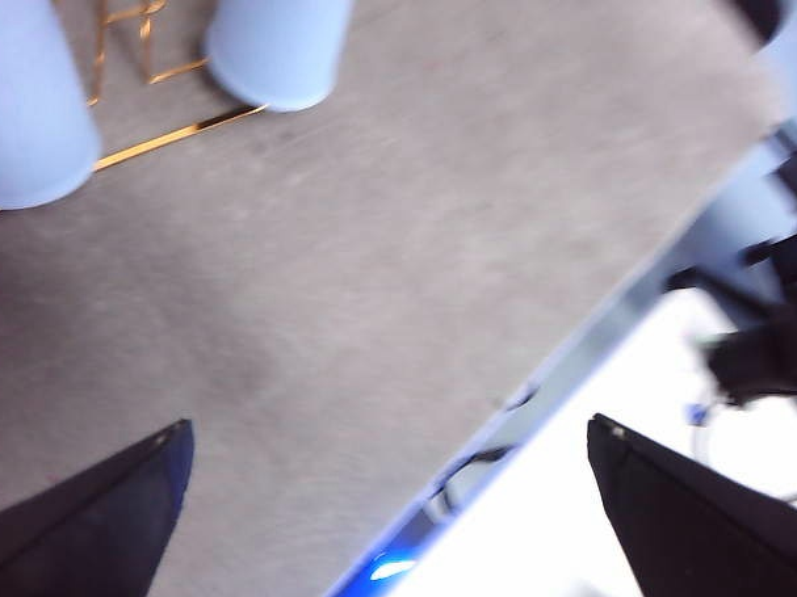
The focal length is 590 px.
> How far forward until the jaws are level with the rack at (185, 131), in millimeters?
Looks like 300 millimeters.
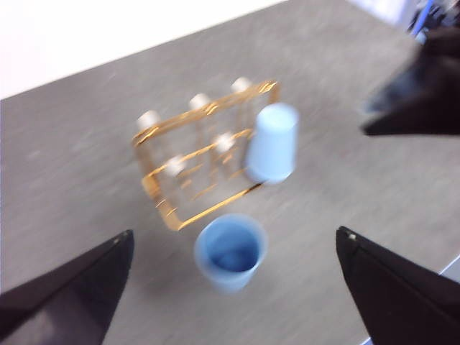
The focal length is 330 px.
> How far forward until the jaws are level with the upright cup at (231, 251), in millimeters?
Looks like 306 millimeters.
